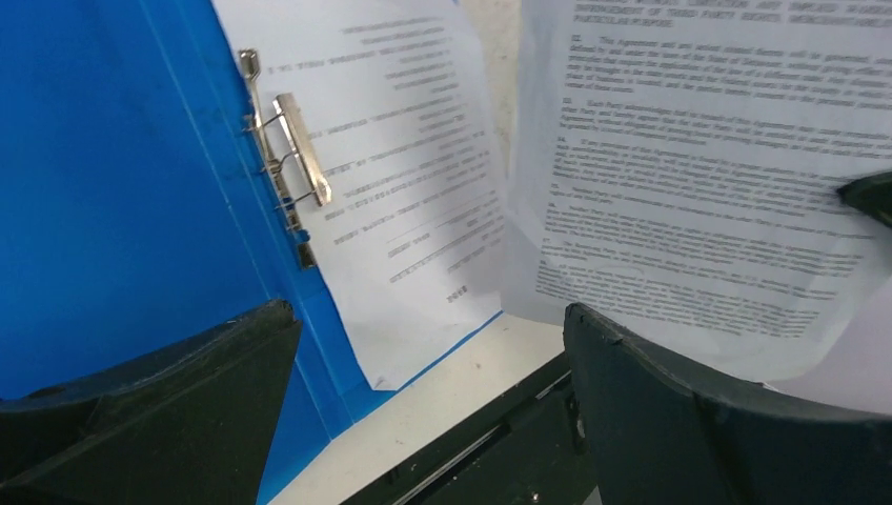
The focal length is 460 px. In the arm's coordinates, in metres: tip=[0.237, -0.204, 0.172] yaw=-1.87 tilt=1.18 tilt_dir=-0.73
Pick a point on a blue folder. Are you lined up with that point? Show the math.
Blue folder: pixel (146, 242)
Where the gripper would land if it went straight down: (238, 308)
Gap right in the image ~ -0.049 m
Gap up in the image ~ 0.033 m
Image right, in the arm's axes = (cos(yaw), sin(yaw)) = (cos(-1.87), sin(-1.87)) = (-0.295, -0.956)
Image up, in the arm's axes = (-sin(yaw), cos(yaw)) = (0.956, -0.295)
Move = gap right * image right + gap up * image up = -0.049 * (-0.295, -0.956) + 0.033 * (0.956, -0.295) = (0.046, 0.037) m
New position = tip + move = (0.237, -0.204) + (0.046, 0.037) = (0.283, -0.167) m
Distance to move = sqrt(0.046**2 + 0.037**2) = 0.059 m
Lined up (within 0.02 m)? 0.059 >= 0.02, so no
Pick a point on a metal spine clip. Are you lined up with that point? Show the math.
Metal spine clip: pixel (286, 107)
Where the gripper would land if it went straight down: (238, 308)
Gap right in the image ~ 0.011 m
Gap up in the image ~ 0.117 m
Image right, in the arm's axes = (cos(yaw), sin(yaw)) = (cos(-1.87), sin(-1.87)) = (-0.295, -0.956)
Image up, in the arm's axes = (-sin(yaw), cos(yaw)) = (0.956, -0.295)
Move = gap right * image right + gap up * image up = 0.011 * (-0.295, -0.956) + 0.117 * (0.956, -0.295) = (0.109, -0.045) m
New position = tip + move = (0.237, -0.204) + (0.109, -0.045) = (0.346, -0.249) m
Distance to move = sqrt(0.109**2 + (-0.045)**2) = 0.118 m
Lined up (within 0.02 m)? 0.118 >= 0.02, so no
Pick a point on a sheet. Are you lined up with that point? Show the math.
Sheet: pixel (704, 107)
Where the gripper would land if it went straight down: (238, 308)
Gap right in the image ~ 0.123 m
Gap up in the image ~ 0.094 m
Image right, in the arm's axes = (cos(yaw), sin(yaw)) = (cos(-1.87), sin(-1.87)) = (-0.295, -0.956)
Image up, in the arm's axes = (-sin(yaw), cos(yaw)) = (0.956, -0.295)
Move = gap right * image right + gap up * image up = 0.123 * (-0.295, -0.956) + 0.094 * (0.956, -0.295) = (0.054, -0.145) m
New position = tip + move = (0.237, -0.204) + (0.054, -0.145) = (0.291, -0.349) m
Distance to move = sqrt(0.054**2 + (-0.145)**2) = 0.155 m
Lined up (within 0.02 m)? 0.155 >= 0.02, so no
